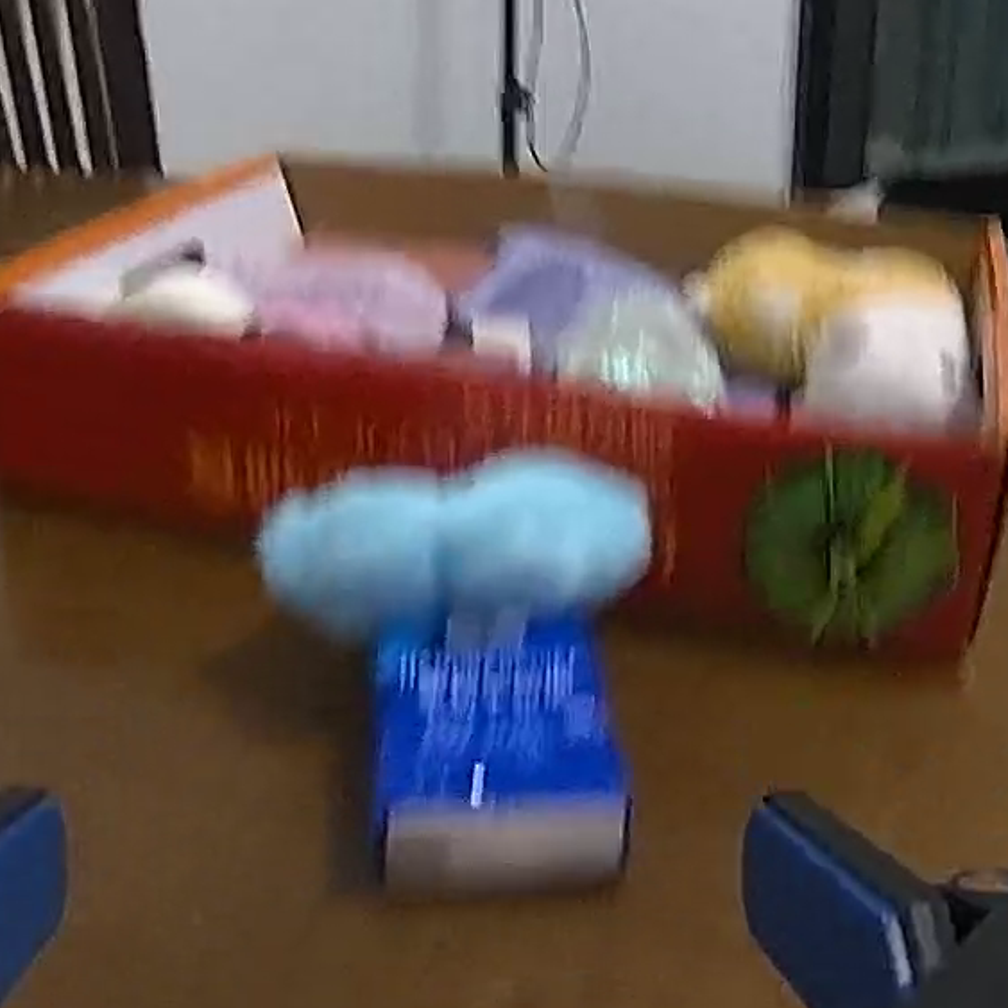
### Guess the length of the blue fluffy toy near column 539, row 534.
Around 3.6 inches.

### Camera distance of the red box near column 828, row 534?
Around 13.0 inches.

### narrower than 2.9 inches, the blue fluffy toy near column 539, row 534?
Yep.

